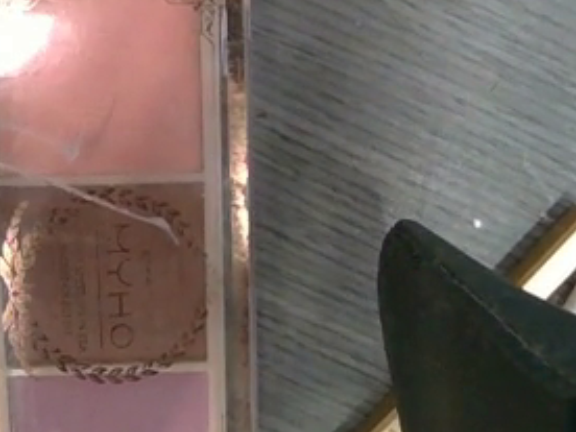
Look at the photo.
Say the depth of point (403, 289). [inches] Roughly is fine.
5 inches.
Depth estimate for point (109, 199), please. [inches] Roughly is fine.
6 inches.
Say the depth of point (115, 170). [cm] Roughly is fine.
14 centimetres.
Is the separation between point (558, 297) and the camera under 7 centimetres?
Nope.
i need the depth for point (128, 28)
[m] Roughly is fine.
0.14 metres.
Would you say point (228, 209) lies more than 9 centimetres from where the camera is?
Yep.
